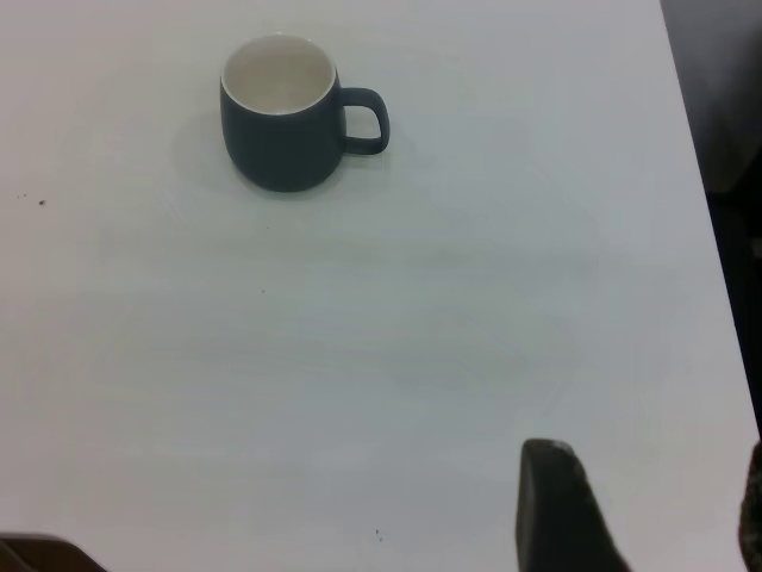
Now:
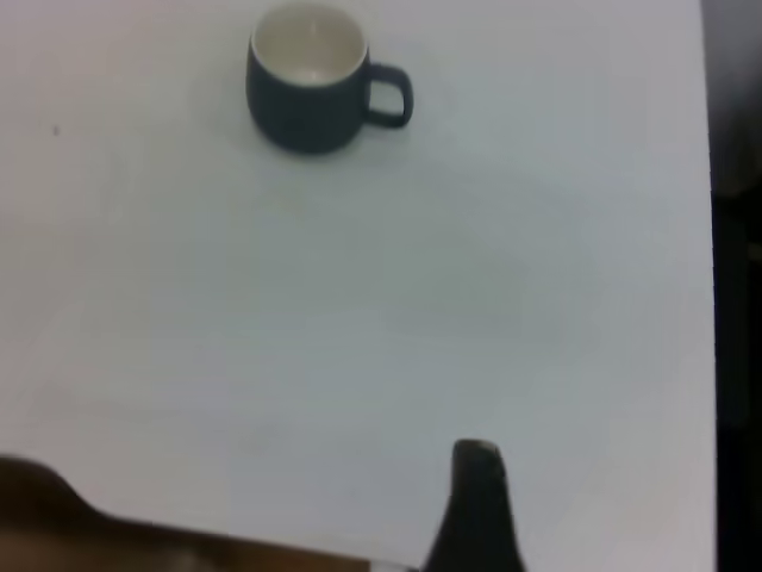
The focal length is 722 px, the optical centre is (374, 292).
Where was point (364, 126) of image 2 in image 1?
[344, 156]
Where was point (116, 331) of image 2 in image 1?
[116, 387]
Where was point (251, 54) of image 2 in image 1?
[223, 93]
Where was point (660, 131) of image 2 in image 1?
[639, 122]
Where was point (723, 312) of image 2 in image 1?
[739, 306]
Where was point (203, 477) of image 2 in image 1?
[220, 524]
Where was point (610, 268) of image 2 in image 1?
[612, 258]
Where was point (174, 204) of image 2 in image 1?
[163, 254]
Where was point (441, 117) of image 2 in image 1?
[419, 138]
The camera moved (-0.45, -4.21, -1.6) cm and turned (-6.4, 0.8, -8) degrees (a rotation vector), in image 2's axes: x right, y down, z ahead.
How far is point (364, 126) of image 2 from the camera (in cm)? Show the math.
Same point in image 1: (344, 156)
Lens distortion: small
Corrected for the turn = (344, 156) rotated by (6.4, -0.8, 8) degrees = (358, 67)
Disparity in y = 67 - 126 = -59 px
Pixels from centre = 67 - 292 = -225 px
Depth = (focal length * move down - pixels from centre * move ahead) / disparity = (722 * (-4.21) - (-225) * (-1.6)) / (-59) = (-3039.62 - 360) / (-59) = -3399.62 / (-59) = 57.6 cm
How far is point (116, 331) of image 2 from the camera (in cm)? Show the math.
Same point in image 1: (116, 387)
Lens distortion: small
Corrected for the turn = (116, 387) rotated by (6.4, -0.8, 8) degrees = (101, 269)
Disparity in y = 269 - 331 = -62 px
Pixels from centre = 269 - 292 = -23 px
Depth = (focal length * move down - pixels from centre * move ahead) / disparity = (722 * (-4.21) - (-23) * (-1.6)) / (-62) = (-3039.62 - 36.8) / (-62) = -3076.42 / (-62) = 49.6 cm
